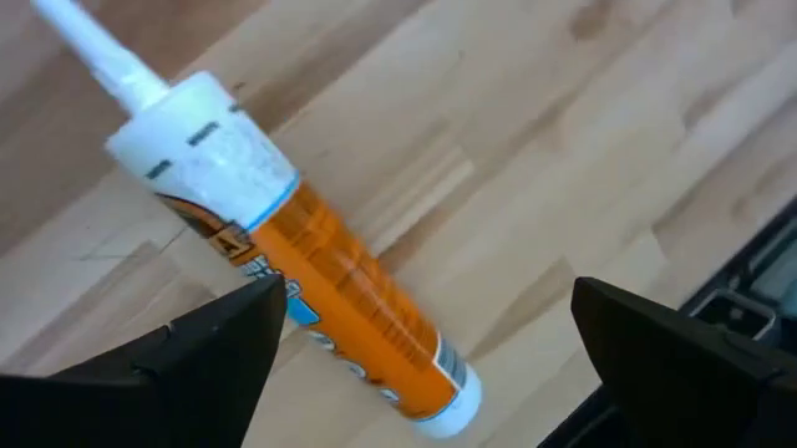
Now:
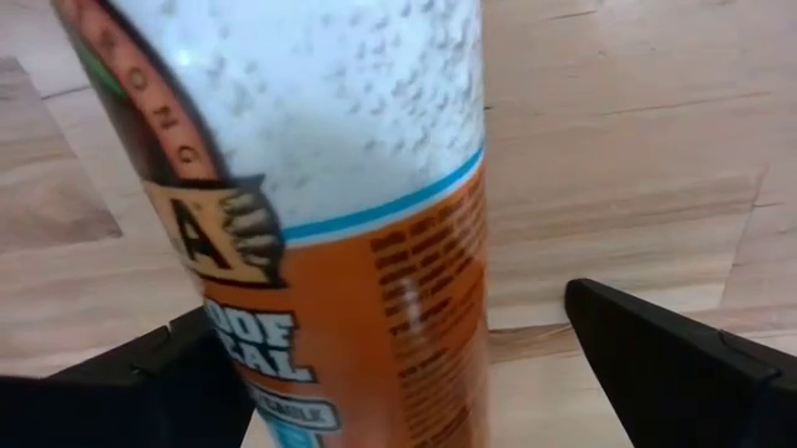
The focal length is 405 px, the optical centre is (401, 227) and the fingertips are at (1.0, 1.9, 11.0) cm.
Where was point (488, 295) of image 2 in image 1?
[357, 232]
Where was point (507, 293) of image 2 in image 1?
[373, 231]
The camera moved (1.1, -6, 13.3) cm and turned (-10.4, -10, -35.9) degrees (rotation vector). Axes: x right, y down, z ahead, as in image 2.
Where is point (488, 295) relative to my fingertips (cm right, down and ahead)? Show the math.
Match in image 1: (357, 232)
Lens distortion: small
Without the rotation = (357, 232) rotated by (10.4, 10, 35.9) degrees = (452, 157)
Shift in y = 157 - 295 = -138 px
Pixels from centre = 157 - 227 = -70 px
Depth = (focal length × move down - pixels from centre × move ahead) / shift = (405 × (-6) - (-70) × 13.3) / (-138) = (-2430 - (-931)) / (-138) = -1499 / (-138) = 10.9 cm
Right of the camera = (x - centre x) × depth / focal length = (488 - 401) × 10.9 / 405 = 2.3 cm
Down from the camera = (y - centre y) × depth / focal length = (295 - 227) × 10.9 / 405 = 1.8 cm
Offset = (right, down, depth) - fingertips = (2.3, 1.8, 10.9) - (1.0, 1.9, 11.0) = (1.3, -0.1, -0.1) cm
Would closing now pinch that exact spot? yes
